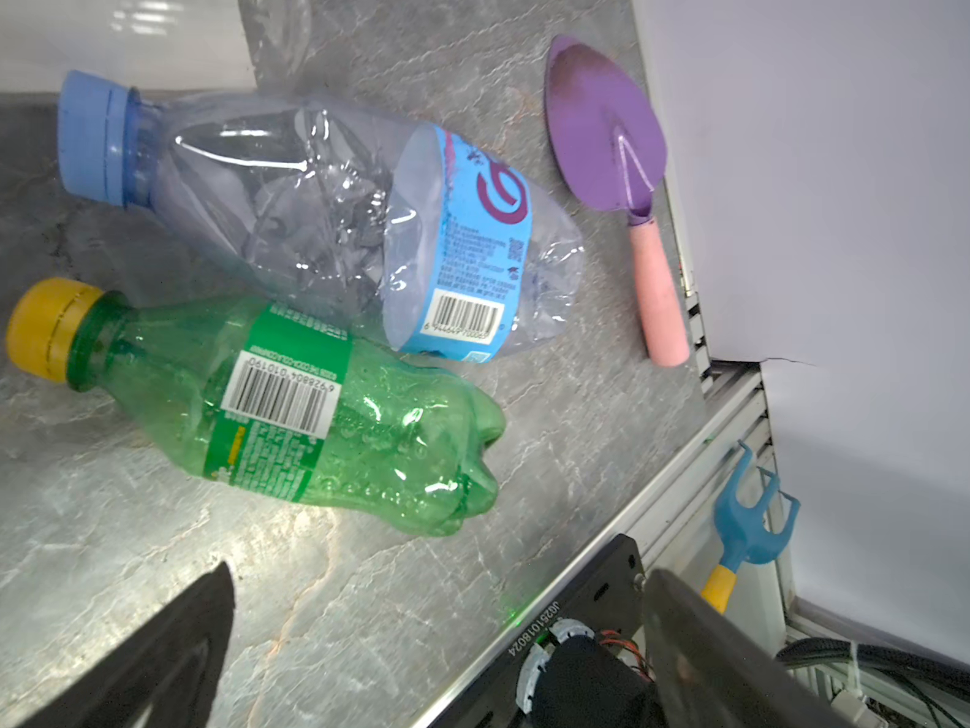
Where do I need to move, side to side and up and down, to be pointing at the green bottle? Answer in a sentence.
=> Depth aside, aligning with the green bottle needs a move of 0.041m left and 0.020m up.
how far ahead along the gripper direction is the green bottle
Answer in a sentence.
=> The gripper's remaining advance to be level with the green bottle is 0.044m.
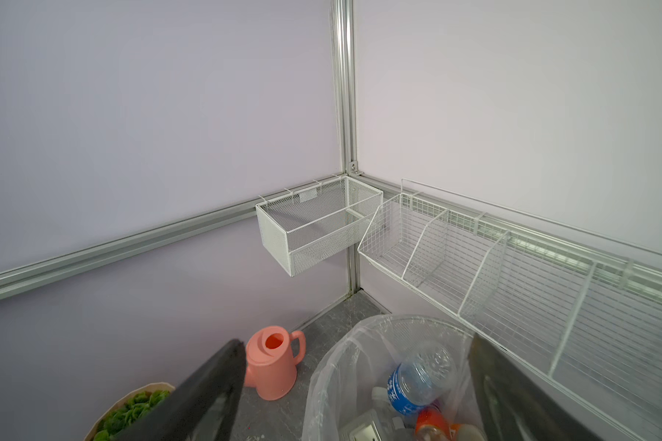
Where do I need to move, side to side and up and down, to be pointing at the bottle at (423, 377)? Answer in a sentence.
=> Depth aside, aligning with the bottle at (423, 377) needs a move of 0.110m right and 0.315m down.
how far ahead along the gripper direction is the bottle at (423, 377)
Answer in a sentence.
=> The gripper's remaining advance to be level with the bottle at (423, 377) is 0.181m.
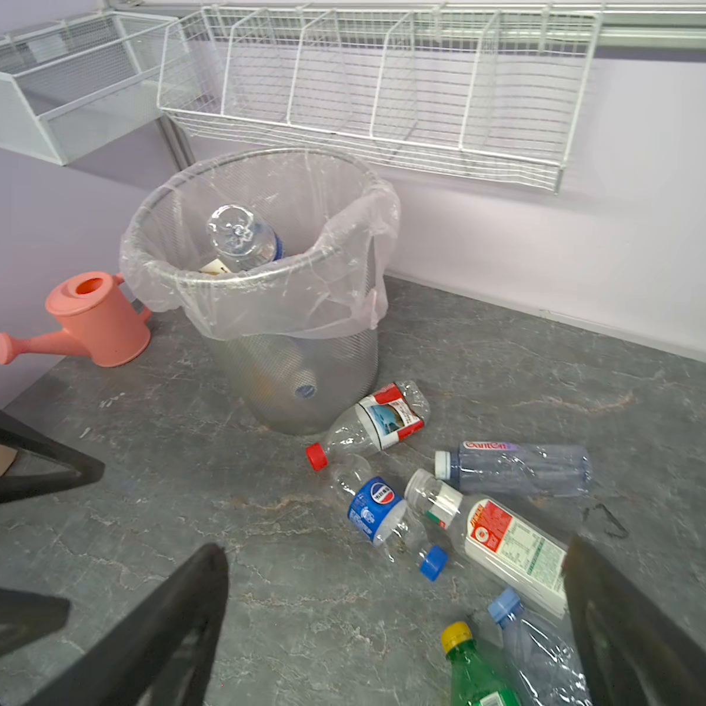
how far ahead along the gripper direction is the red label at (492, 518)
Answer in a sentence.
=> The gripper's remaining advance to be level with the red label at (492, 518) is 0.230m.
